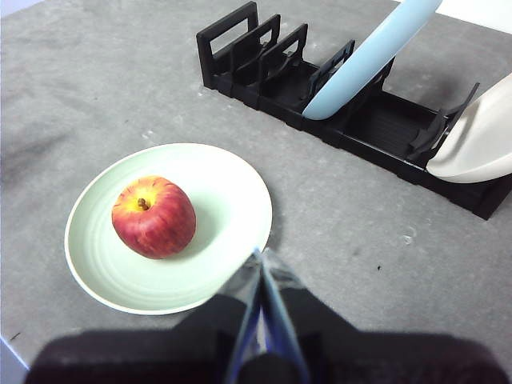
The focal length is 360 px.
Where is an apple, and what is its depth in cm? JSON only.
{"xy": [154, 215], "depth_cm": 30.2}
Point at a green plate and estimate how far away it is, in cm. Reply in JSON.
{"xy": [228, 194], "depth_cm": 40.2}
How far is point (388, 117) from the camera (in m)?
0.47
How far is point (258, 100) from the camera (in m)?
0.48
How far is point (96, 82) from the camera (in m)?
0.53
